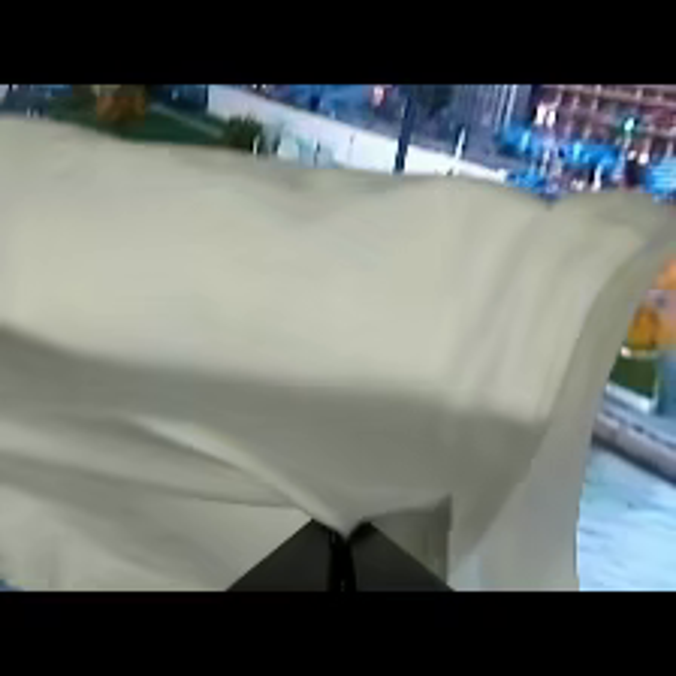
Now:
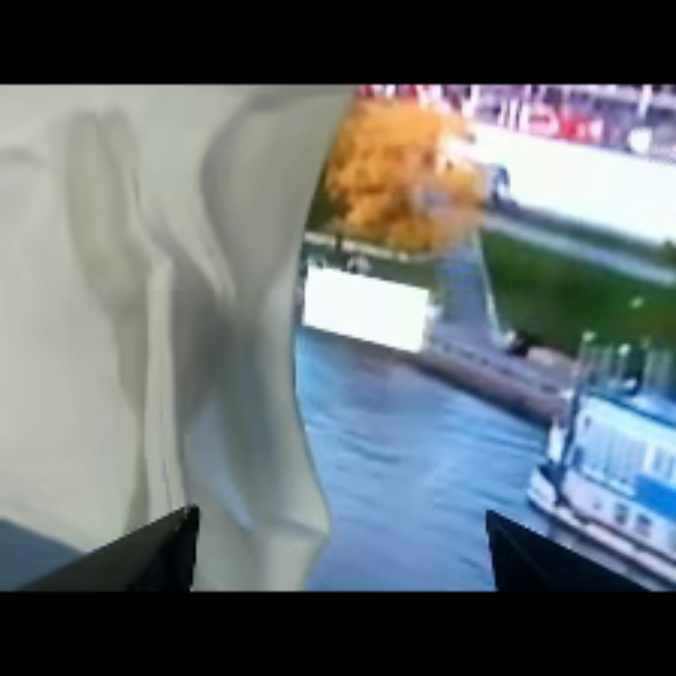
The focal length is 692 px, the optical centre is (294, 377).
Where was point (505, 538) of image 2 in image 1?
on the gripper
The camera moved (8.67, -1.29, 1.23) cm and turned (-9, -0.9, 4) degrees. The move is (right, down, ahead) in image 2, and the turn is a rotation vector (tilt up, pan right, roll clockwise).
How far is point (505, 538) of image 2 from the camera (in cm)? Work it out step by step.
Match in image 1: it moves with the camera, so can't triangulate
Estimated depth ≈ 17.3 cm
